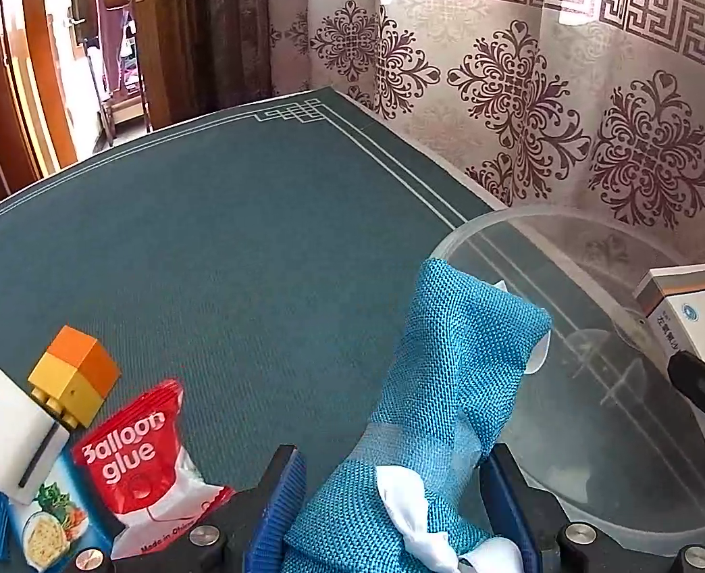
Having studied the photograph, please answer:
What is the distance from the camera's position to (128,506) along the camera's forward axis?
13.1cm

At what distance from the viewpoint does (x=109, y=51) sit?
2.005 meters

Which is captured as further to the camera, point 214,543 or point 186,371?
point 186,371

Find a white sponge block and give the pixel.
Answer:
(9, 430)

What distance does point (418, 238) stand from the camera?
0.283m

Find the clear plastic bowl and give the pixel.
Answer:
(649, 519)

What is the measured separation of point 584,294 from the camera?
242 mm

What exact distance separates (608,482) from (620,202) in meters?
0.251

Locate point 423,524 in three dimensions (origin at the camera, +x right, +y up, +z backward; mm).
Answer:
(14, -48, -74)

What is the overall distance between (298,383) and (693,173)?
317 millimetres

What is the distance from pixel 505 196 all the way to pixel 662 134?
0.223 meters

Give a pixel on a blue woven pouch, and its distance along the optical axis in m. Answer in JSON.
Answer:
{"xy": [427, 430], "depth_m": 0.092}

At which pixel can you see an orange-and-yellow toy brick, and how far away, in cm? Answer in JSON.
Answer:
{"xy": [75, 373], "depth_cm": 17.0}

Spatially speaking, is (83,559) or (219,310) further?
(219,310)

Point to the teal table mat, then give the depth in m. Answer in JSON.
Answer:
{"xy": [191, 276], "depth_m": 0.261}

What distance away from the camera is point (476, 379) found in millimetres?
101

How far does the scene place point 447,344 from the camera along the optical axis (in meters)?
0.100

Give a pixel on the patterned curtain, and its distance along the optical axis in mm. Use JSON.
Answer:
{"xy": [664, 142], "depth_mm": 244}

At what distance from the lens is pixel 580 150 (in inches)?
9.77

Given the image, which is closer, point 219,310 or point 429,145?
point 219,310

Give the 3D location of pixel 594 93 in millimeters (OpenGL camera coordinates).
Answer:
(153, 135, -221)

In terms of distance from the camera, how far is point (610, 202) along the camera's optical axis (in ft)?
1.009

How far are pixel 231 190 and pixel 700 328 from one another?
0.339 metres
